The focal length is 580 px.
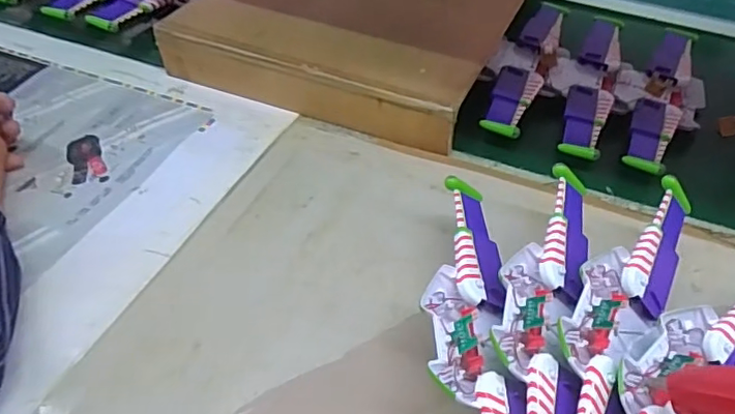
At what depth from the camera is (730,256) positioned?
49.8 centimetres

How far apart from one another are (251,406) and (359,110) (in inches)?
12.60

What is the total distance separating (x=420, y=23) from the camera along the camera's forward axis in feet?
2.233

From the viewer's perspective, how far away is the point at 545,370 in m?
0.370

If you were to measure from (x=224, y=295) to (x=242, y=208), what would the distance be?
10.0 cm

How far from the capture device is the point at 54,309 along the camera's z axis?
0.499 m

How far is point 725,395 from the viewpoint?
28.5cm

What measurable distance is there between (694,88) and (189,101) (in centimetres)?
60.2

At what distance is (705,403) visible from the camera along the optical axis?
298 mm

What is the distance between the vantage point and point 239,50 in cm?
66.9

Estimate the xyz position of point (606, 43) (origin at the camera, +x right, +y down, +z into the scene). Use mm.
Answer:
(314, -215, 724)

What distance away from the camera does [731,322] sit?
1.240ft

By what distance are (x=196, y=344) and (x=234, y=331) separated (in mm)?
29

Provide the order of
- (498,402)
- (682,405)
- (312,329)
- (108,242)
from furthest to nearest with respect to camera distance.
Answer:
1. (108,242)
2. (312,329)
3. (498,402)
4. (682,405)

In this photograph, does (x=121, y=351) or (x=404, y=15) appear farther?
(x=404, y=15)

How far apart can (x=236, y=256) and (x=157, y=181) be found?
135mm

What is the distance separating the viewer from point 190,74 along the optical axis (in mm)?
714

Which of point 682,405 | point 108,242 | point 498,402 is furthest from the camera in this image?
point 108,242

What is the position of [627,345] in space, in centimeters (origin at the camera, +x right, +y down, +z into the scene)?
(19.3, 10.3, 40.4)

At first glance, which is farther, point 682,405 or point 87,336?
point 87,336

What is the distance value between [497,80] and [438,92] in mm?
112

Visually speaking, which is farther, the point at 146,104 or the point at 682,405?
the point at 146,104

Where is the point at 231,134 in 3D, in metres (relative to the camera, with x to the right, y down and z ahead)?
(-0.141, -0.078, 0.652)
